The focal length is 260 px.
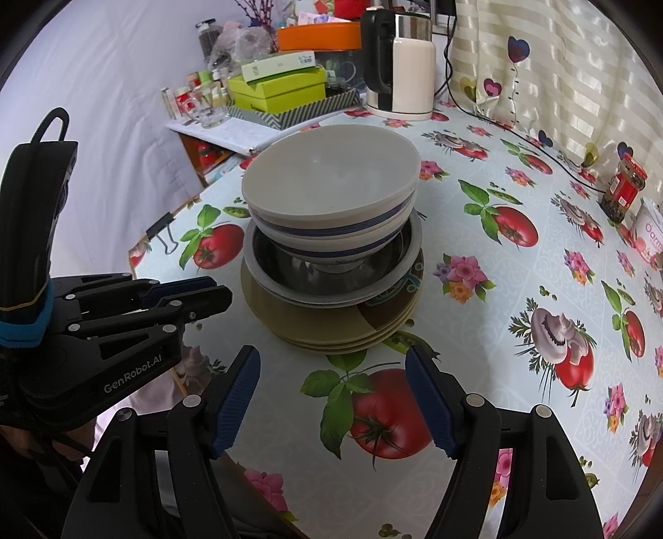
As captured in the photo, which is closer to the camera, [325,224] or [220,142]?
[325,224]

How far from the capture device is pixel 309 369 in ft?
0.61

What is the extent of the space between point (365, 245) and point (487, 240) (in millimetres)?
179

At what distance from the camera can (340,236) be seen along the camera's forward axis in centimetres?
12.6

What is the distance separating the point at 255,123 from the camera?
0.48 meters

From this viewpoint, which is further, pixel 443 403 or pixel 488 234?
pixel 488 234

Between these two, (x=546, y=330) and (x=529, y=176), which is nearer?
(x=546, y=330)

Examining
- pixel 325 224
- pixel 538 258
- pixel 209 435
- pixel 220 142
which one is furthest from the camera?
pixel 220 142

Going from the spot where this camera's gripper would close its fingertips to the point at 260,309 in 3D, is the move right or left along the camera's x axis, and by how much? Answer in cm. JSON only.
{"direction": "left", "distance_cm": 5.2}

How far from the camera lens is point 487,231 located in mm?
240

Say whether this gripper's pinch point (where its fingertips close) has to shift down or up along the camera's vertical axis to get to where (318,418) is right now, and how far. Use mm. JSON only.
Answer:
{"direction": "down", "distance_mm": 60}

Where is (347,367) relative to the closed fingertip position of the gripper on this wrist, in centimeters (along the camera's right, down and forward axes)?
(1.1, 2.7, 5.3)

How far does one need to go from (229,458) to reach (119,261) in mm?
1168

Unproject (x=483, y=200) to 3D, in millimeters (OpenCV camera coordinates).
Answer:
(192, -103, 269)

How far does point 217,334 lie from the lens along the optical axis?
207 mm

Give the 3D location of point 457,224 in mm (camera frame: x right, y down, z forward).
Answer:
(137, -62, 248)

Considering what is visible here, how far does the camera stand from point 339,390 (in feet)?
0.57

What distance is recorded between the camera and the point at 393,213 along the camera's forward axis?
12.7 centimetres

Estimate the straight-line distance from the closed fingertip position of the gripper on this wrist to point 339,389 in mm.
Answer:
61

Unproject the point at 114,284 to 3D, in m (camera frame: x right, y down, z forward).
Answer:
(-0.140, 0.001, 0.122)

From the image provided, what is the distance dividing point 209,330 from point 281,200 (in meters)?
0.14

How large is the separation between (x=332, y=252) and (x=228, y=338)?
0.13 metres

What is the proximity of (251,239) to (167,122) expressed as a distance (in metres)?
1.00

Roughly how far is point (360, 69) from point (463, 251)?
576 mm

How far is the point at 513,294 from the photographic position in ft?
0.65

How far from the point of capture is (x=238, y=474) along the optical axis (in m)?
0.14

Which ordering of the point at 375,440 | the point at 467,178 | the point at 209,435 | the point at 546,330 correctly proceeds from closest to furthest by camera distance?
the point at 209,435 < the point at 375,440 < the point at 546,330 < the point at 467,178
